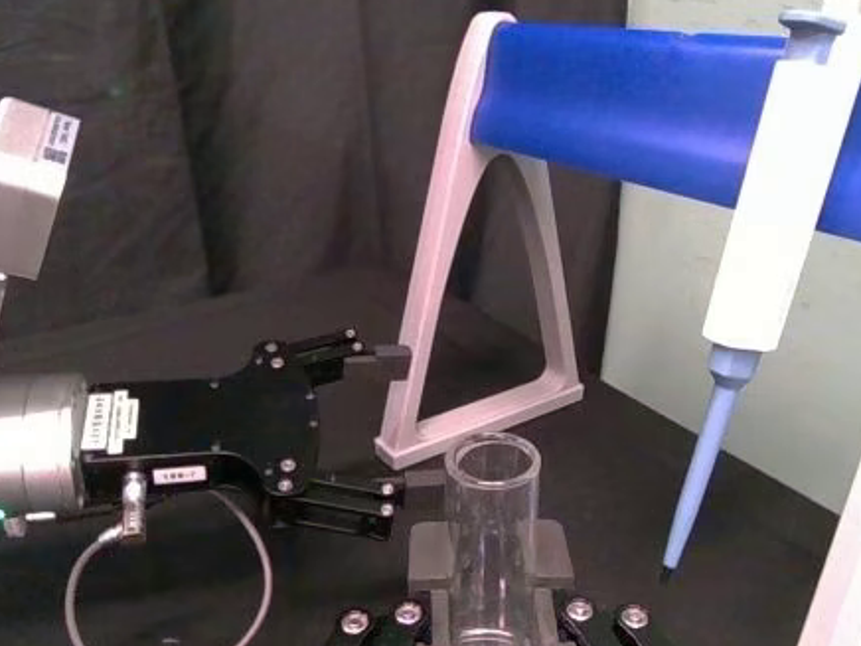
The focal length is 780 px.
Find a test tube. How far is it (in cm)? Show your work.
Location: (494, 467)
Edge pixels: (454, 568), (531, 569)
Apparent size = √((531 − 454)² + (569 − 568)²) = 77 px
Physical size ≈ 1.4 cm
Depth = focal length × physical size ÷ apparent size = 780 × 1.4 ÷ 77 = 14.2 cm
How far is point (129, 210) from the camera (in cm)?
71.6
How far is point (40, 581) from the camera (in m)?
0.415
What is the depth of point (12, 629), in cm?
38.4
